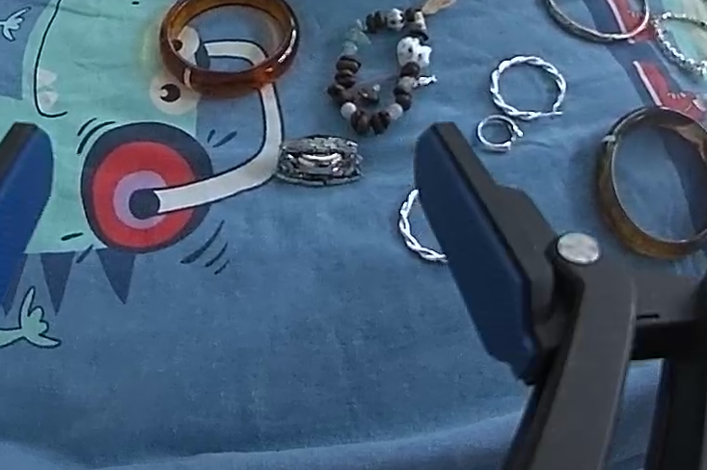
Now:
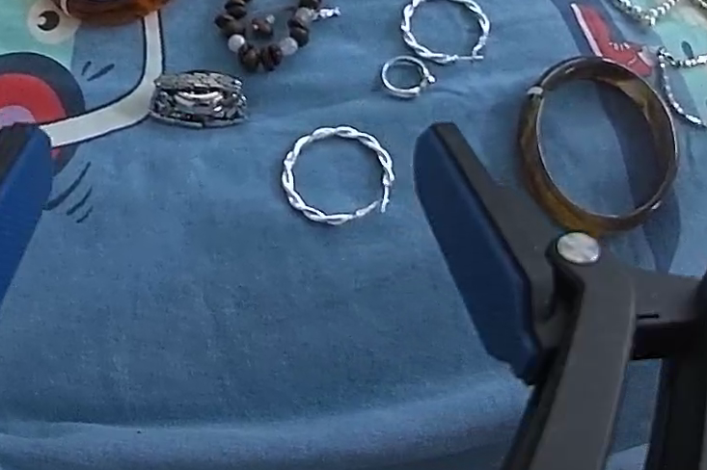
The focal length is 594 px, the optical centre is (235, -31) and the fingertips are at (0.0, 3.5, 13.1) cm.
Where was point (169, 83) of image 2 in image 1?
[293, 147]
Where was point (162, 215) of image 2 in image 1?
[294, 263]
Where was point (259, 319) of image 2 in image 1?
[384, 348]
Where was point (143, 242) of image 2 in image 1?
[278, 287]
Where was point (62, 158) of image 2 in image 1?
[196, 217]
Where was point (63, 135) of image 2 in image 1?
[194, 196]
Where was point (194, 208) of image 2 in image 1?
[323, 255]
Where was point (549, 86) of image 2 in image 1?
[620, 133]
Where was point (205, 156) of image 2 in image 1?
[330, 210]
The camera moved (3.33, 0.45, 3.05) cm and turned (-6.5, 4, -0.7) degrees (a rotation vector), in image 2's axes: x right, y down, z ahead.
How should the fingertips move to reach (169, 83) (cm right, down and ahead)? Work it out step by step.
In image 1: (293, 147)
Lens distortion: small
With the camera's turn undone = (293, 147) rotated by (6.5, -4, 0.7) degrees = (249, 75)
Parallax in x = 249 - 169 = 80 px
Pixels from centre = 249 - 235 = 14 px
Depth = (focal length * move right - pixels from centre * move ahead) / parallax = (594 * 3.33 - 14 * 3.05) / 80 = (1978.02 - 42.7) / 80 = 1935.32 / 80 = 24.2 cm
Right of the camera = (x - centre x) * depth / focal length = (169 - 235) * 24.2 / 594 = -2.7 cm
Down from the camera = (y - centre y) * depth / focal length = (83 - (-31)) * 24.2 / 594 = 4.6 cm
From the fingertips = (right, down, depth) - fingertips = (-2.7, 4.6, 24.2) - (0.0, 3.5, 13.1) = (-2.7, 1.1, 11.1) cm
Is that point where the fingertips would close? no
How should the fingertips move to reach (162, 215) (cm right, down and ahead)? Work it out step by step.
In image 1: (294, 263)
Lens distortion: too large to triangulate
Depth by eye: about 20.2 cm
Right of the camera: about -2.7 cm
Down from the camera: about 9.0 cm
From the fingertips = (right, down, depth) - fingertips = (-2.7, 9.0, 20.2) - (0.0, 3.5, 13.1) = (-2.7, 5.5, 7.1) cm
Is that point where the fingertips would close? no
